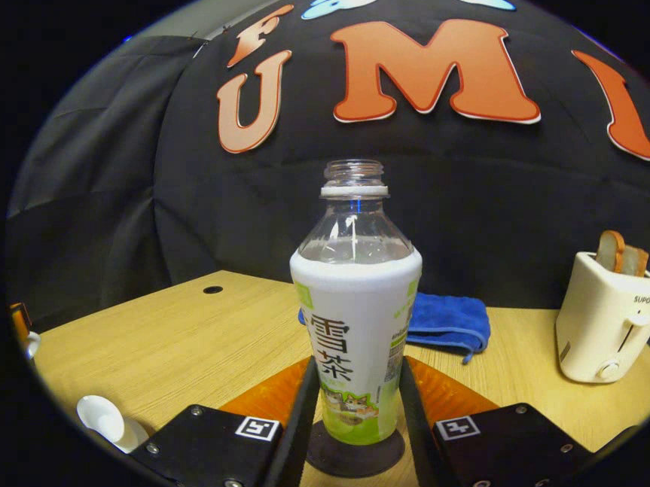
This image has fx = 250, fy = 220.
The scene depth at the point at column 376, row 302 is 8 centimetres.
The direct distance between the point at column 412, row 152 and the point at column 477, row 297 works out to 30 centimetres.
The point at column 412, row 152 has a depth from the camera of 33 centimetres.
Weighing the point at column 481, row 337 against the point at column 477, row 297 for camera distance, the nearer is the point at column 481, row 337.
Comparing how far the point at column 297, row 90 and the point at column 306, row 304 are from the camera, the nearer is the point at column 306, row 304.
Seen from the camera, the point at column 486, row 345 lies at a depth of 23 centimetres.
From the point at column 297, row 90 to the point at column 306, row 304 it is 49 centimetres.
